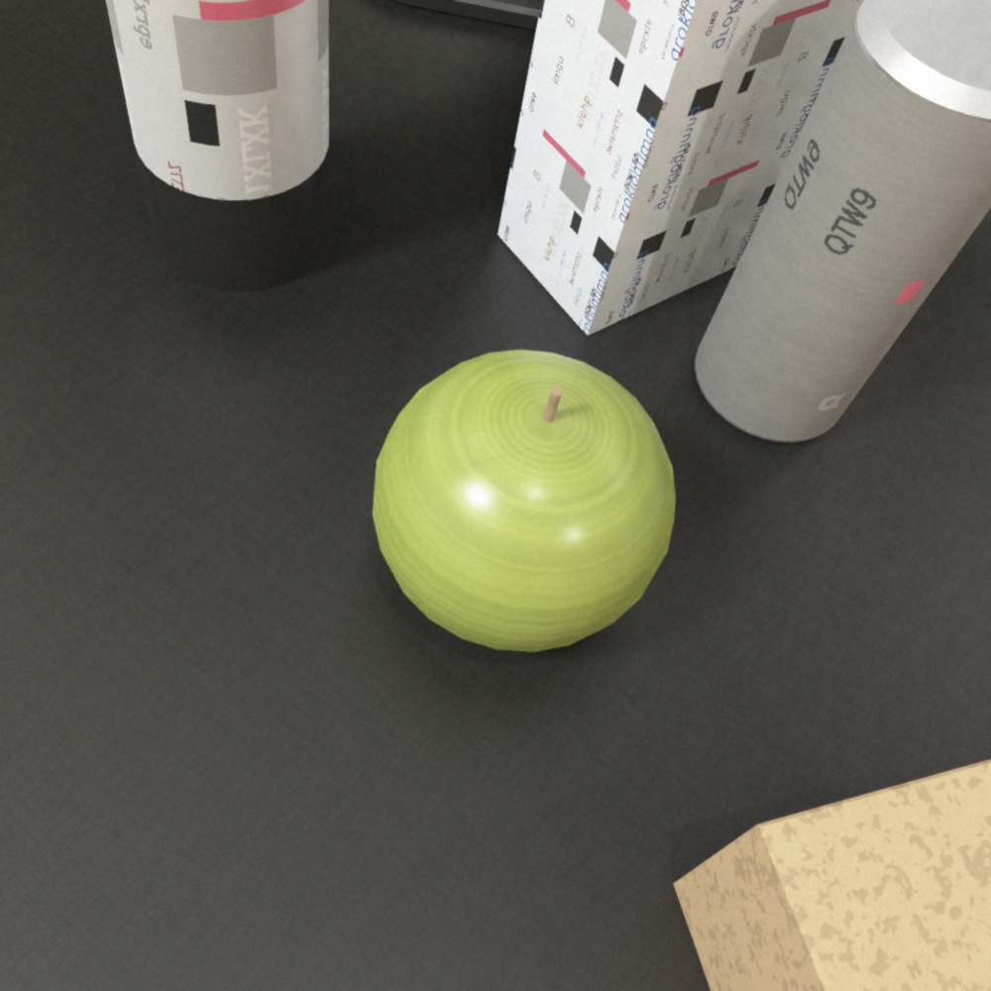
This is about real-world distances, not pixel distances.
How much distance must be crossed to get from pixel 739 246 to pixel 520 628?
0.19 metres

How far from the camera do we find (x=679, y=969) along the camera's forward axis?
0.24 metres

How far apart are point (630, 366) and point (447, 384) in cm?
11.4

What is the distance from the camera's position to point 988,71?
0.745 ft

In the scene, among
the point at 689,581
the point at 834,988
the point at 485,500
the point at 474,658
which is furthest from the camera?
the point at 689,581

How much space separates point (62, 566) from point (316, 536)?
0.227ft

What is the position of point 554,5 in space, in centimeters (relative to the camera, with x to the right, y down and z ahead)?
(1.7, -14.0, 28.7)

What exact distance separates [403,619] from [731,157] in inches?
6.86

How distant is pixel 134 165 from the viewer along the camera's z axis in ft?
1.19

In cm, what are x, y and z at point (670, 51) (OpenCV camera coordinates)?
(4.5, -11.4, 25.8)

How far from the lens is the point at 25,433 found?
0.974 feet

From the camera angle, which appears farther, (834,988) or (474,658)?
(474,658)

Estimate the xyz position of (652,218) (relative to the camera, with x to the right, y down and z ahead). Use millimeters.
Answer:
(49, -86, 312)

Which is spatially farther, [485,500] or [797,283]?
[797,283]

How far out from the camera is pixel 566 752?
0.27m

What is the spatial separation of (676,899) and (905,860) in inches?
2.67

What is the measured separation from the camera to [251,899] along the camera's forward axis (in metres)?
0.24

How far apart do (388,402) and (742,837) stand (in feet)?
0.57

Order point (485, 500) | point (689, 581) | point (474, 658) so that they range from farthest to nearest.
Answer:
point (689, 581), point (474, 658), point (485, 500)

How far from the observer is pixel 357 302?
1.121ft

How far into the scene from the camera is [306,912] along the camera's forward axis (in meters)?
0.24

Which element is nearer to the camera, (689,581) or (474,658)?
(474,658)

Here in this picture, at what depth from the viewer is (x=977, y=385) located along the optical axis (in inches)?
14.25
